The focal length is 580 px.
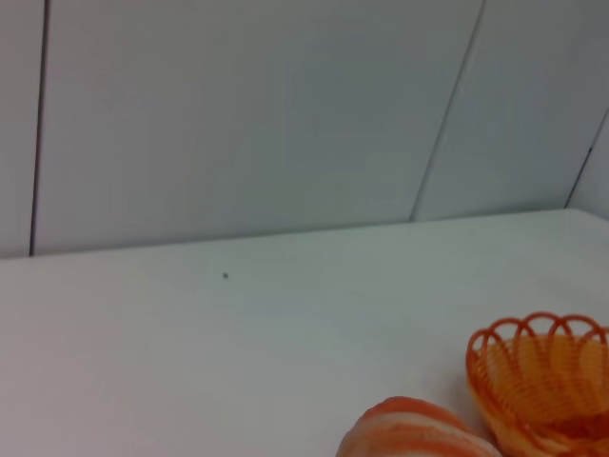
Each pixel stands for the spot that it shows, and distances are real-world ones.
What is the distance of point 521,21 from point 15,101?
19.94 inches

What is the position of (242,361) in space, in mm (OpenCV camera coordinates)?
(-35, 80, 357)

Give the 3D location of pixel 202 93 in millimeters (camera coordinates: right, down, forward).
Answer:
(-71, -102, 430)

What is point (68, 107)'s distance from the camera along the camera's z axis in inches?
14.89

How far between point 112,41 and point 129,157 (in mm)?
82

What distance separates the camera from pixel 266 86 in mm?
461

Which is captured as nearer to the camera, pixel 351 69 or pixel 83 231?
pixel 83 231

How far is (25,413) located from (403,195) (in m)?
0.450

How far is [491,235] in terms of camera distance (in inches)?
27.34

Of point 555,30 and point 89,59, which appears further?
point 555,30

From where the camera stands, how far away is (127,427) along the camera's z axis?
288mm

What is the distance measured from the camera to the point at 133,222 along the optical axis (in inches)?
17.57

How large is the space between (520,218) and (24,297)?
633 millimetres

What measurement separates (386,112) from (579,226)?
0.420 metres

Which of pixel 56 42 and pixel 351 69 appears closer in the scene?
pixel 56 42

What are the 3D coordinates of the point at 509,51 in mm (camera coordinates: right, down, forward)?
(228, -194, 631)

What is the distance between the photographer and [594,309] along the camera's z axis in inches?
22.03

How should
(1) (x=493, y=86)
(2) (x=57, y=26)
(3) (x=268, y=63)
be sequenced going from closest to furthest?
(2) (x=57, y=26)
(3) (x=268, y=63)
(1) (x=493, y=86)

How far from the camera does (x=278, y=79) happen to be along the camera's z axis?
465 millimetres

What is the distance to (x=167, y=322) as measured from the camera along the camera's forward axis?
377mm

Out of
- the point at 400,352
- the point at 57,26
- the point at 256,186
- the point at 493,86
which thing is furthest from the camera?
the point at 493,86

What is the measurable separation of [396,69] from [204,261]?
25.2 centimetres

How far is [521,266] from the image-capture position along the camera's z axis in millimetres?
623
